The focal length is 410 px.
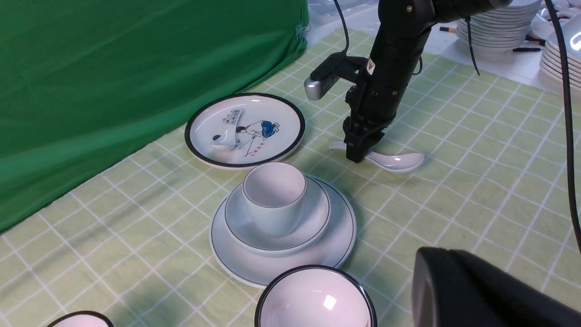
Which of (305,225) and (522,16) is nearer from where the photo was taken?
(305,225)

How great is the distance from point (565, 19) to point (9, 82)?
106.4 cm

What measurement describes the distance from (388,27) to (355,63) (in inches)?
3.59

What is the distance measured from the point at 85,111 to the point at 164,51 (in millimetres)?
148

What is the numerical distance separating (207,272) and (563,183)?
1.615 ft

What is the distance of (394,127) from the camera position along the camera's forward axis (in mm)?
675

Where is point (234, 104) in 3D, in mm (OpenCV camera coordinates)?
(-100, -112, 713)

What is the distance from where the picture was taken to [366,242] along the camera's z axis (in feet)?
1.67

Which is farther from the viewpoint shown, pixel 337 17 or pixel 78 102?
pixel 337 17

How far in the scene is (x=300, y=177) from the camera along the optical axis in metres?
0.47

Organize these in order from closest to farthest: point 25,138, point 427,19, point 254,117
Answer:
point 427,19 → point 25,138 → point 254,117

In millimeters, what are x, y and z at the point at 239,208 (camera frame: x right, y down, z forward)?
(-65, 49, 506)

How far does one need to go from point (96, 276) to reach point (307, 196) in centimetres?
26.9

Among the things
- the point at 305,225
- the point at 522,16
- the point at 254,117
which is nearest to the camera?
the point at 305,225

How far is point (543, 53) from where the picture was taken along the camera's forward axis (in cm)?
75.2

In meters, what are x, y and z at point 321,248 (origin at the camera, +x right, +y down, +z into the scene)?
(0.035, 0.096, 0.493)

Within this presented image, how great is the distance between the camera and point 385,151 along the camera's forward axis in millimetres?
634

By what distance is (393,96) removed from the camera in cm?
49.7

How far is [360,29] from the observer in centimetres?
94.0

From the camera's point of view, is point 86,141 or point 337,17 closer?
point 86,141

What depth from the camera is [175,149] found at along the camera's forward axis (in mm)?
651

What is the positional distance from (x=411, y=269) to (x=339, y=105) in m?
0.34

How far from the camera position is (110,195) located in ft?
1.91
